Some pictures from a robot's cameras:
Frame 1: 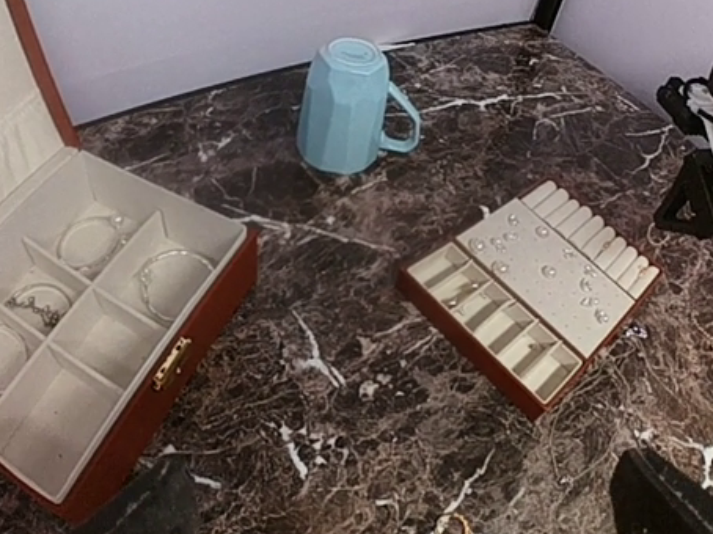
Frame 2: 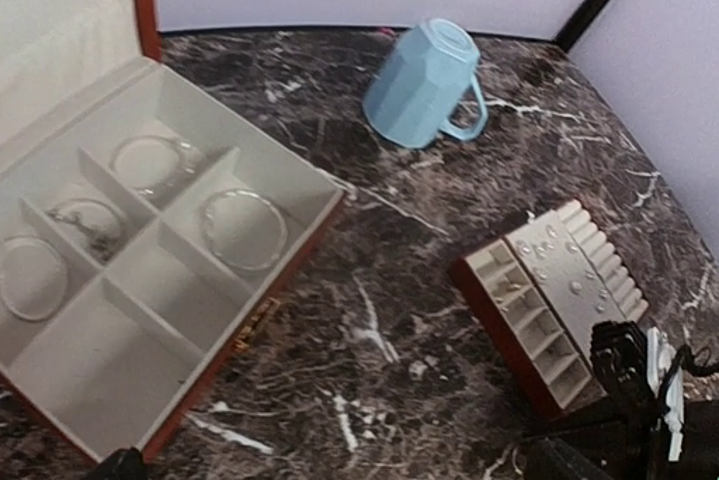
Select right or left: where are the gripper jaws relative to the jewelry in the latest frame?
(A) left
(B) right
B
